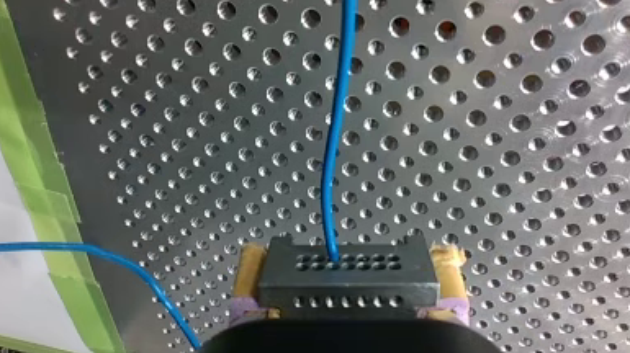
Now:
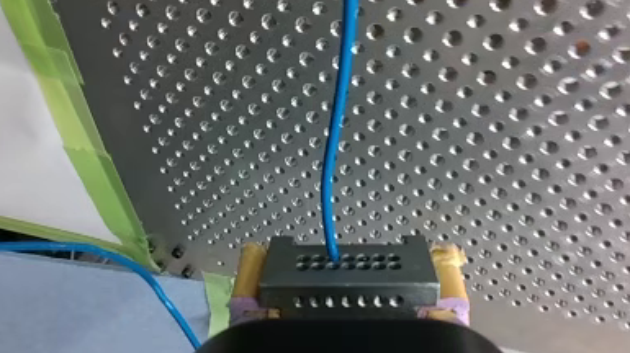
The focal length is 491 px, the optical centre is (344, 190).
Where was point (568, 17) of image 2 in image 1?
[562, 206]
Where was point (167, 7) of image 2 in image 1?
[181, 169]
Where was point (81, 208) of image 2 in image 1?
[58, 327]
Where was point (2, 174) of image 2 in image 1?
out of view
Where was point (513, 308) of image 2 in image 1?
out of view
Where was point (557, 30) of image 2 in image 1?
[551, 214]
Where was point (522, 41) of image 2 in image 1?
[520, 221]
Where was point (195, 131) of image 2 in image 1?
[194, 269]
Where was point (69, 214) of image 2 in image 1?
[44, 332]
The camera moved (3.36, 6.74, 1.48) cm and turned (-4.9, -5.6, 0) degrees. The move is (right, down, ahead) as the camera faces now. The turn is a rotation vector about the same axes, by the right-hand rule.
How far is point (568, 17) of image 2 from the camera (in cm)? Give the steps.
Match in image 1: (562, 206)
Lens distortion: small
With the camera's turn undone = (562, 206) rotated by (4.9, 5.6, 0) degrees = (623, 164)
Shift in y = 164 - 17 = 147 px
Pixels from centre = 164 - 190 = -26 px
Depth = (focal length * move down - pixels from centre * move ahead) / shift = (491 * 6.74 - (-26) * 1.48) / 147 = (3309.34 - (-38.48)) / 147 = 3347.82 / 147 = 22.8 cm
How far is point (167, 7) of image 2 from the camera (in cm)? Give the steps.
Match in image 1: (181, 169)
Lens distortion: small
With the camera's turn undone = (181, 169) rotated by (4.9, 5.6, 0) degrees = (232, 128)
Shift in y = 128 - 7 = 121 px
Pixels from centre = 128 - 190 = -62 px
Depth = (focal length * move down - pixels from centre * move ahead) / shift = (491 * 6.74 - (-62) * 1.48) / 121 = (3309.34 - (-91.76)) / 121 = 3401.1 / 121 = 28.1 cm
